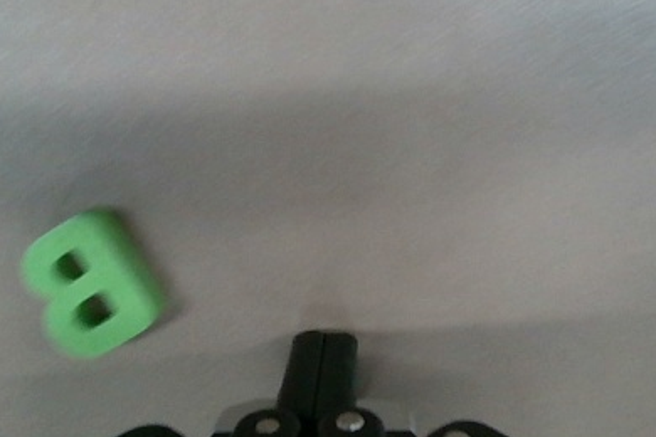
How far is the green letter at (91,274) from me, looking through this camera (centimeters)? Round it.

15 cm

